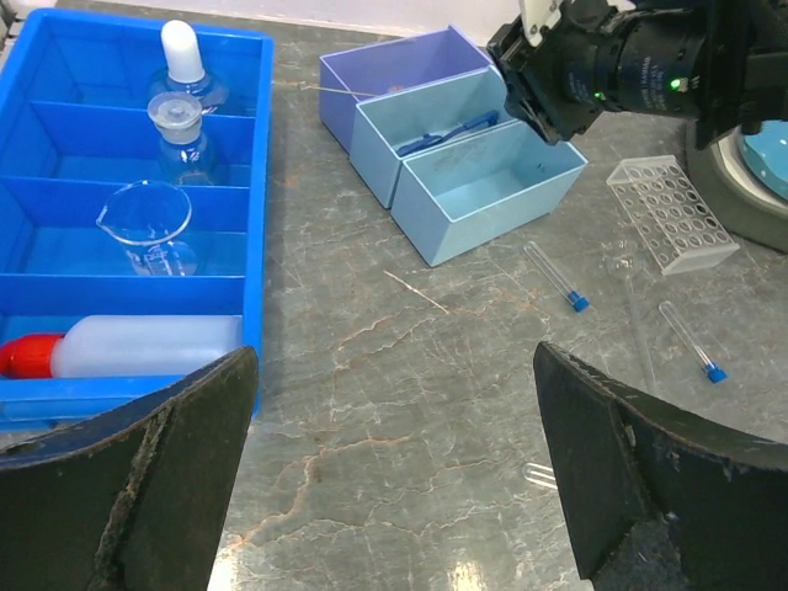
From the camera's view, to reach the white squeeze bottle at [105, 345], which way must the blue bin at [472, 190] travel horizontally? left
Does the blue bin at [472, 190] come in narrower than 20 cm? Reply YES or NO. YES.
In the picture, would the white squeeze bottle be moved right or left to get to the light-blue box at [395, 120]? right
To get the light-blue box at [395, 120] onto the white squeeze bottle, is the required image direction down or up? down
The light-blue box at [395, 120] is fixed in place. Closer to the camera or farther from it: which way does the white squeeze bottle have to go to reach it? farther
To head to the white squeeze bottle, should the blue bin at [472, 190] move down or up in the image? down
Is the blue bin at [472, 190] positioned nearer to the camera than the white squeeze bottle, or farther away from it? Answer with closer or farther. farther
